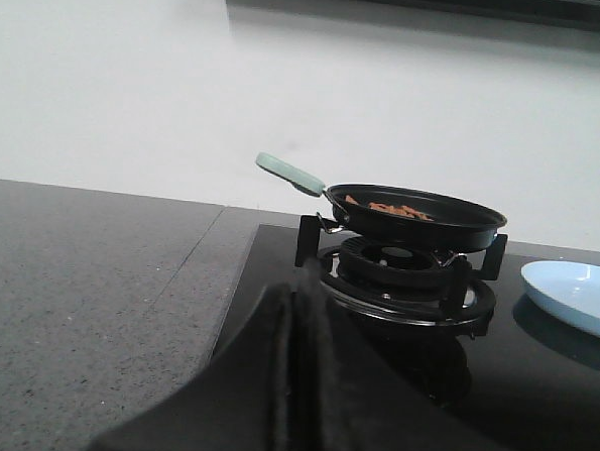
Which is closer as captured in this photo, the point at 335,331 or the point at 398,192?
the point at 335,331

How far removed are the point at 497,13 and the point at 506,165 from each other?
0.215 m

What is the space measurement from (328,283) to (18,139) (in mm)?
561

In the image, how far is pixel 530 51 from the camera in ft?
2.254

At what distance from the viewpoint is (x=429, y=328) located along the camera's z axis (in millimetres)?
410

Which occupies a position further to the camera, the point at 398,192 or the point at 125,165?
the point at 125,165

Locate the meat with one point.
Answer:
[393,209]

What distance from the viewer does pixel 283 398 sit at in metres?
0.078

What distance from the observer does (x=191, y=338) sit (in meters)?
0.360

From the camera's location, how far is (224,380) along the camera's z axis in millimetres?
76

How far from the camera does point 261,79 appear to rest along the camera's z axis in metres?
0.707

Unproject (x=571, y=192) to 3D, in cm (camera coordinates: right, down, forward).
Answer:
(40.4, -5.0, 74.1)

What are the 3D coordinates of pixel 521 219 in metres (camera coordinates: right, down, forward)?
(0.337, -0.009, 0.754)

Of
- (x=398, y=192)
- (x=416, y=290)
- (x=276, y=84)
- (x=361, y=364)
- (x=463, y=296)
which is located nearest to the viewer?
(x=361, y=364)

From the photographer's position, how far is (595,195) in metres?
0.742

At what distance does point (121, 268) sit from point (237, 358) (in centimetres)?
41.9

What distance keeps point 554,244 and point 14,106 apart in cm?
83.4

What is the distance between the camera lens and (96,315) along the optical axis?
0.379m
